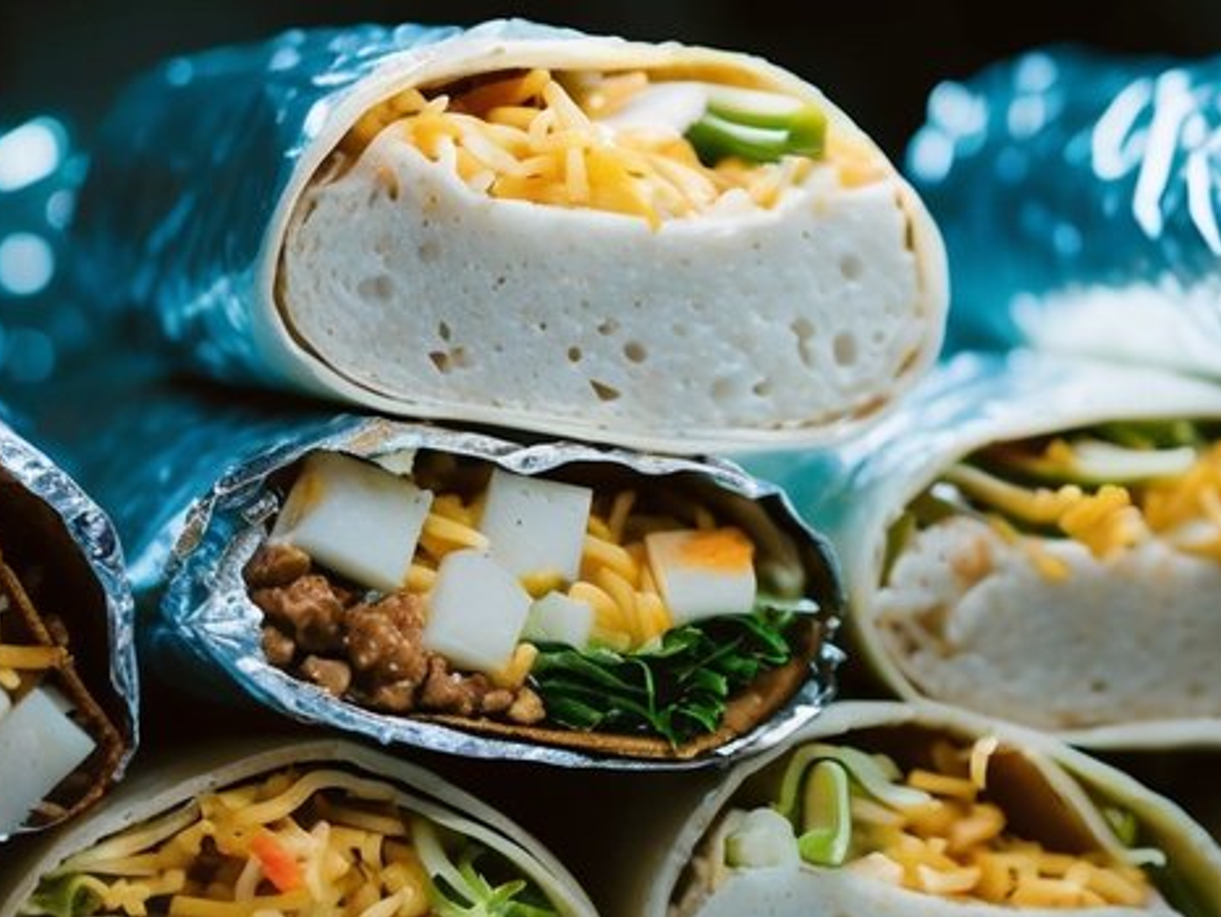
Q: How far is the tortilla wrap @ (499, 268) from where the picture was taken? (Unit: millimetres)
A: Estimated at 556 millimeters.
